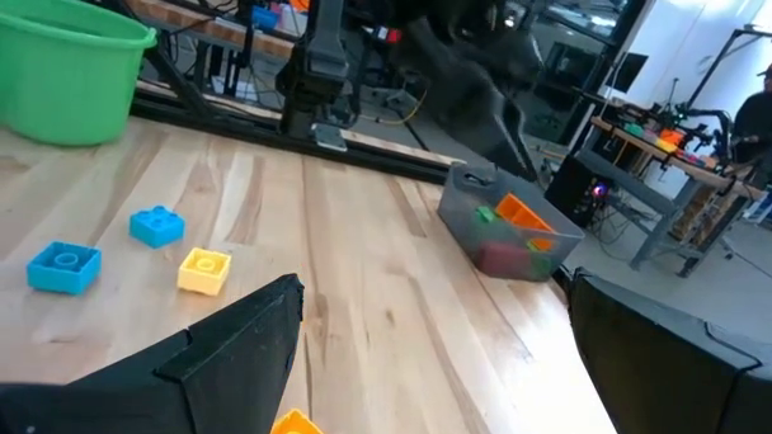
Need the left-right offset of the blue brick at (64, 270) wrt the fingertips. (in meters) Round it.
left by 0.25

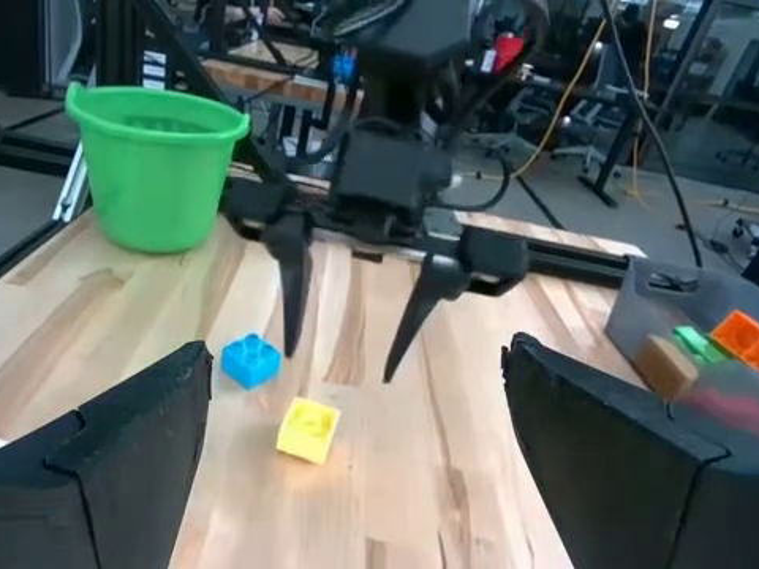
Need the left-right offset of the blue brick at (252, 357) wrt the fingertips. (in meters) Round it.
left by 0.06

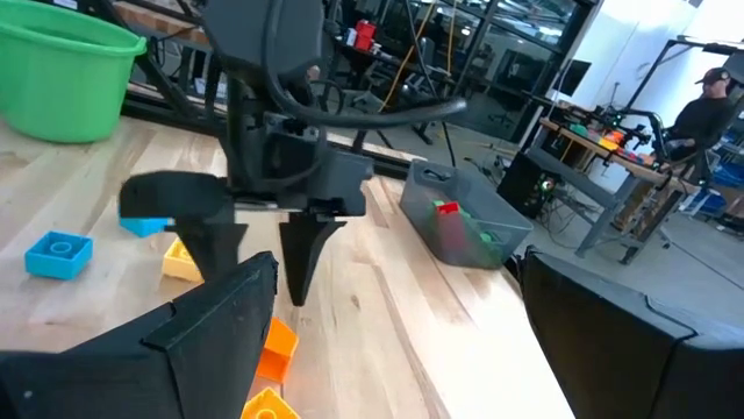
Need the left-right offset of the blue brick at (61, 254) wrt the fingertips. (in meters) Round it.
left by 0.25

